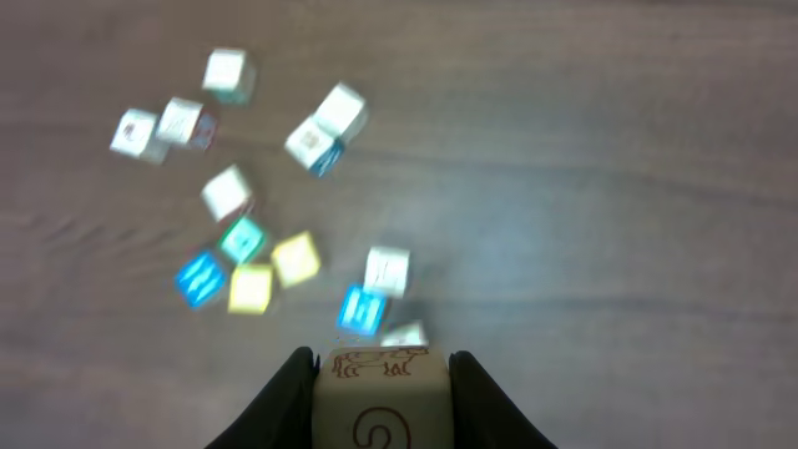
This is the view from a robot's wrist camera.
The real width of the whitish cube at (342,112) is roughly 3.6 cm.
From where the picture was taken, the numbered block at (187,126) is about 33.4 cm away.
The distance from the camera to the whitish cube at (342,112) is 32.3 cm.
